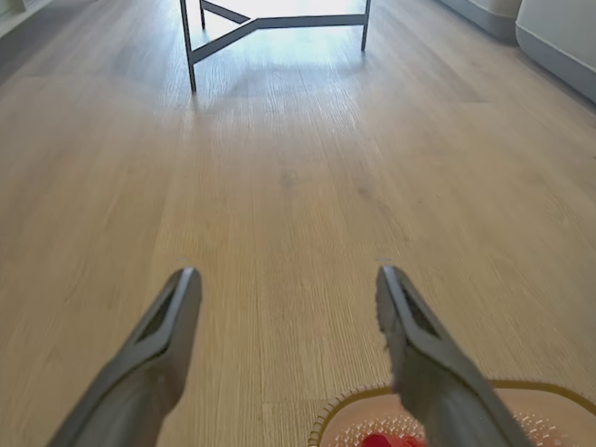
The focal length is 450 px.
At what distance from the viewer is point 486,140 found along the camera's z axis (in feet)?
3.655

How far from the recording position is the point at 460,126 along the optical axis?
3.858 feet

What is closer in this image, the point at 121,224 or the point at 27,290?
the point at 27,290

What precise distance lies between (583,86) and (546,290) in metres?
0.832

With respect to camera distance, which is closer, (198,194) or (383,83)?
(198,194)

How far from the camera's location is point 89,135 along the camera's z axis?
3.742 feet

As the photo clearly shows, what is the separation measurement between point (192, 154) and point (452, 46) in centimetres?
114.3

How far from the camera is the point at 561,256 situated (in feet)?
2.591

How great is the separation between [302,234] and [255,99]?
618 millimetres

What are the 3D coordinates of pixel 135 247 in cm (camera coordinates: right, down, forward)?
(-30.4, 4.4, 81.8)

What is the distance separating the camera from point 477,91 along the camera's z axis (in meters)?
1.339

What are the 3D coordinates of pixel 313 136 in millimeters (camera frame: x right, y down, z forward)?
(36, -225, 1133)

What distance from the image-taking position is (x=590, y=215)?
2.889 ft

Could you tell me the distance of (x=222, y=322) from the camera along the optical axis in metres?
0.685

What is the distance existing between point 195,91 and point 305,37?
24.25 inches

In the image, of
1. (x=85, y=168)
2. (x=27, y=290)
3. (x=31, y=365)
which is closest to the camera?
(x=31, y=365)

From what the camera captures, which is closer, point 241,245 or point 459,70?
point 241,245

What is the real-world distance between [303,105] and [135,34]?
930mm

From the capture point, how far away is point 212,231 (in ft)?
2.800

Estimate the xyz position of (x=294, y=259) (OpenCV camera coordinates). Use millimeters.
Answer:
(-9, 64, 792)

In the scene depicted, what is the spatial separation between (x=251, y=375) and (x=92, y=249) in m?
0.410

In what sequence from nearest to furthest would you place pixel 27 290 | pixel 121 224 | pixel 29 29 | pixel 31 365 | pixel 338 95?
pixel 31 365 → pixel 27 290 → pixel 121 224 → pixel 338 95 → pixel 29 29
